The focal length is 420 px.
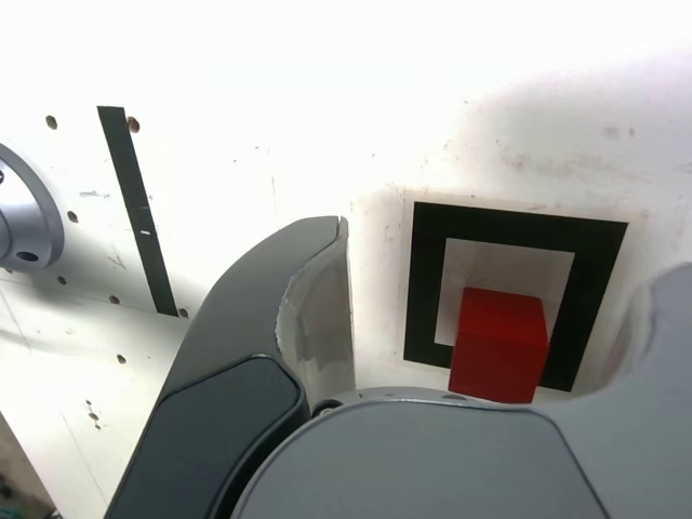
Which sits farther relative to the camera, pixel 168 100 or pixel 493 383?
pixel 168 100

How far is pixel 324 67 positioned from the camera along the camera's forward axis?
199 millimetres

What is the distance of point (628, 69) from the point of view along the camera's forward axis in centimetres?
16.4

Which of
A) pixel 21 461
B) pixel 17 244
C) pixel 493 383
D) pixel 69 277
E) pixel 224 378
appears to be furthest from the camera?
pixel 21 461

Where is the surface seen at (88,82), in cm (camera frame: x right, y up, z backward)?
(-14.8, 10.3, -24.3)

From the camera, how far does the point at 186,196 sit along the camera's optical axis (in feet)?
0.852

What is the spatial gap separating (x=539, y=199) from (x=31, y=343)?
45.4cm

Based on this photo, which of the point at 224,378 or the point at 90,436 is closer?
the point at 224,378

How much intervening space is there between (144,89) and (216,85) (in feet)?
0.154

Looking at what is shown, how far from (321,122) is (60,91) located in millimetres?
168

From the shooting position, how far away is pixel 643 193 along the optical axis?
18.2 cm

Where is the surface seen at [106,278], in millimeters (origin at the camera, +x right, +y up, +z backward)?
(-181, -14, -321)

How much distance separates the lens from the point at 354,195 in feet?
0.738

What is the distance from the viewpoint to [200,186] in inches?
9.97

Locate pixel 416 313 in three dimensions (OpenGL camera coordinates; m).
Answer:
(0.044, -0.031, -0.248)

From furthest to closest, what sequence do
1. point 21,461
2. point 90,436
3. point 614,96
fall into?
point 21,461 → point 90,436 → point 614,96

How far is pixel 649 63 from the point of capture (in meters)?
0.161

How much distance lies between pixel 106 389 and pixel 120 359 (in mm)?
57

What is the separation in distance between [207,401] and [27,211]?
0.993ft

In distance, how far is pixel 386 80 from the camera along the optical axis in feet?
0.632

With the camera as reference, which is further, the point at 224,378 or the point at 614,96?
the point at 614,96

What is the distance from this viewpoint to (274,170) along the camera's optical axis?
0.763ft

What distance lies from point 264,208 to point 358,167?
0.064 metres
